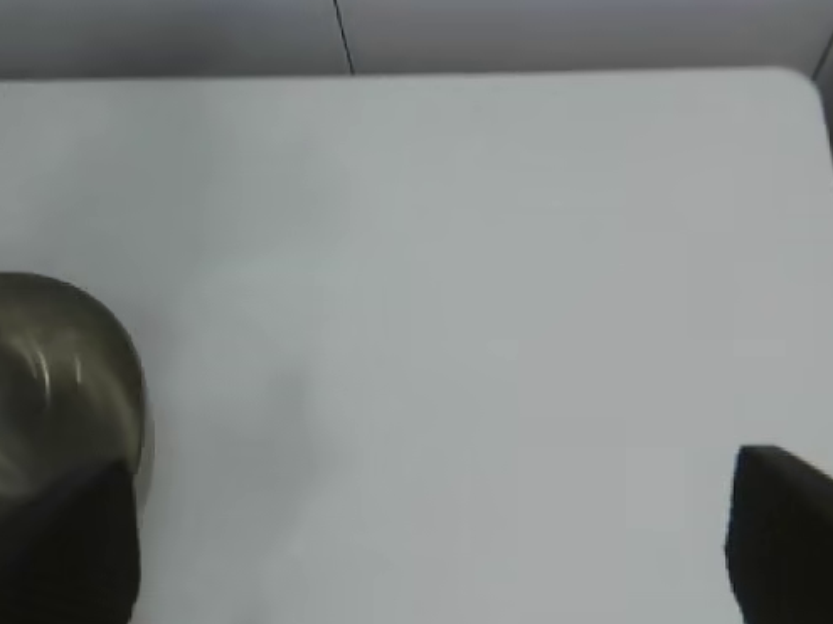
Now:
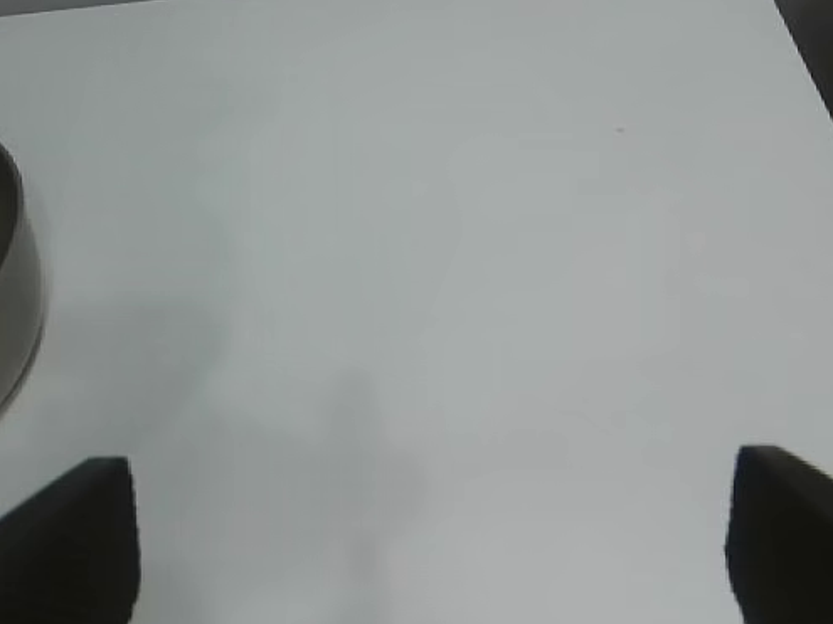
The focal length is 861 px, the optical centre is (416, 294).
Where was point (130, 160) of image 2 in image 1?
[213, 292]
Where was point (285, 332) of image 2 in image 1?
[345, 509]
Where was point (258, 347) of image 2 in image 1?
[322, 523]
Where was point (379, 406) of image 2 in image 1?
[421, 600]
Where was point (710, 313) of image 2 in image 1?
[713, 538]
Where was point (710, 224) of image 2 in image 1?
[727, 436]
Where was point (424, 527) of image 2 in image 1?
out of view
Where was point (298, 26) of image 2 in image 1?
[370, 136]
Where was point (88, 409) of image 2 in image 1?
[180, 572]
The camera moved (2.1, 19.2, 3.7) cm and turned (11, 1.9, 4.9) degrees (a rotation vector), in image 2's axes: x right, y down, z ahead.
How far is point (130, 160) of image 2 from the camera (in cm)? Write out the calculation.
In image 1: (213, 292)
Lens distortion: small
Without the rotation = (213, 292) rotated by (-11, -1.9, -4.9) degrees = (186, 479)
Disparity in y = 479 - 160 = 319 px
Pixels from centre = 479 - 294 = 185 px
Depth = (focal length * move down - pixels from centre * move ahead) / disparity = (861 * 19.2 - 185 * 3.7) / 319 = (16531.2 - 684.5) / 319 = 15846.7 / 319 = 49.7 cm
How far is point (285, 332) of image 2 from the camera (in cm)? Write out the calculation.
In image 1: (345, 509)
Lens distortion: small
Without the rotation = (345, 509) rotated by (-11, -1.9, -4.9) degrees = (337, 704)
Disparity in y = 704 - 332 = 372 px
Pixels from centre = 704 - 294 = 410 px
Depth = (focal length * move down - pixels from centre * move ahead) / disparity = (861 * 19.2 - 410 * 3.7) / 372 = (16531.2 - 1517) / 372 = 15014.2 / 372 = 40.4 cm
